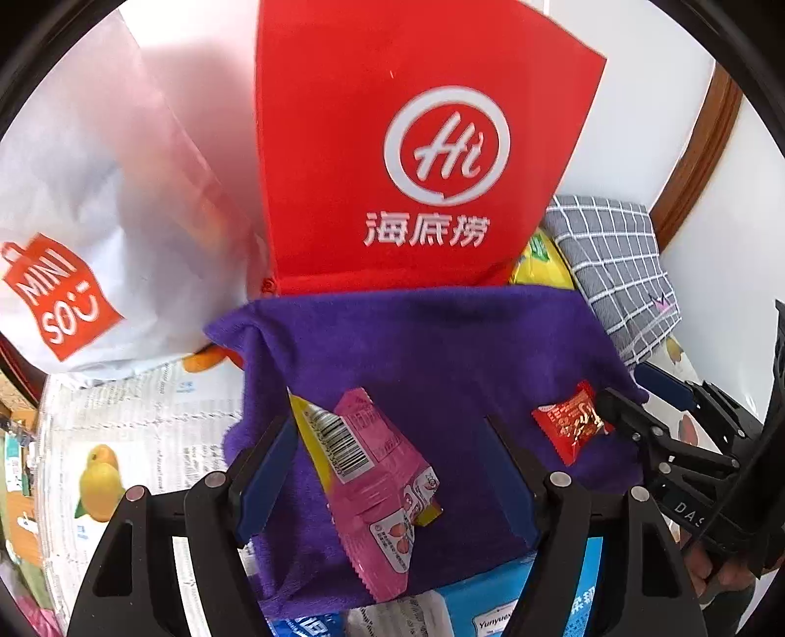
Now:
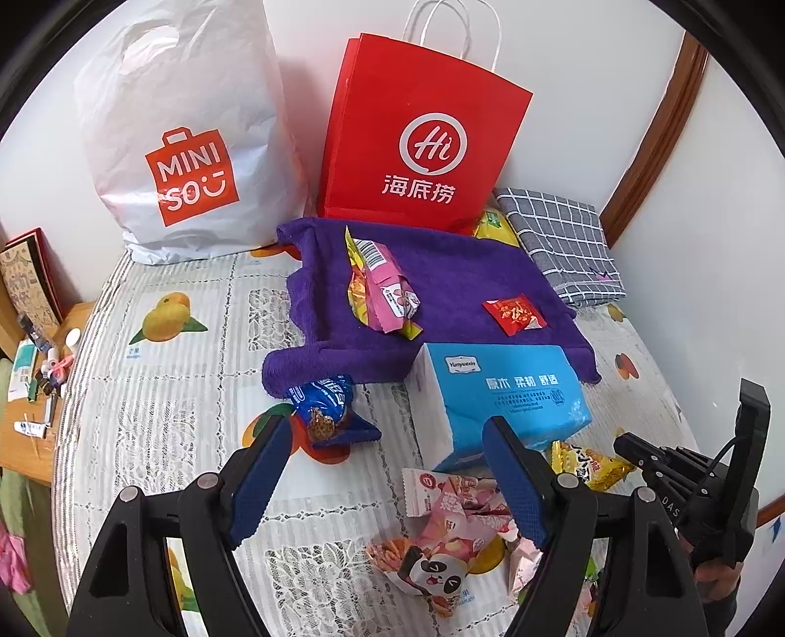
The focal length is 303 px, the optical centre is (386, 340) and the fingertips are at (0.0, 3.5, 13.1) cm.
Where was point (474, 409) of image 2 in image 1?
out of view
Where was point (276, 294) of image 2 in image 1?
[218, 454]
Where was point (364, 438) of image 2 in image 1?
out of view
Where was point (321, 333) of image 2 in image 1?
[281, 564]
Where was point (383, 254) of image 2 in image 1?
[366, 446]
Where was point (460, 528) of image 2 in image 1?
out of view
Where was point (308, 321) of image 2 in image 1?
[257, 555]
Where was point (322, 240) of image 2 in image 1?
[273, 342]
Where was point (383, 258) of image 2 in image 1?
[368, 457]
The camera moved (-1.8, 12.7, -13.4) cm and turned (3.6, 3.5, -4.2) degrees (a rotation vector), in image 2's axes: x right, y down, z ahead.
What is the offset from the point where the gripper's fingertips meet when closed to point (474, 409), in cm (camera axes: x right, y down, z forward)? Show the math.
In image 1: out of view, so can't triangulate
Depth by eye ~ 19.7 cm
Right of the camera ~ 6.0 cm
Down from the camera ~ 4.8 cm
From the fingertips = (right, down, depth) - fingertips = (6.0, 4.8, 19.7) - (0.0, 3.5, 13.1) = (6.0, 1.3, 6.6) cm
If I closed now, would that point be between the fingertips? no
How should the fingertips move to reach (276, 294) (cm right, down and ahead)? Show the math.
In image 1: (218, 454)
Lens distortion: too large to triangulate
Depth by eye ~ 29.5 cm
Right of the camera ~ -11.4 cm
Down from the camera ~ -4.7 cm
From the fingertips = (right, down, depth) - fingertips = (-11.4, -4.7, 29.5) - (0.0, 3.5, 13.1) = (-11.4, -8.2, 16.4) cm
If I closed now, would that point be between the fingertips? no
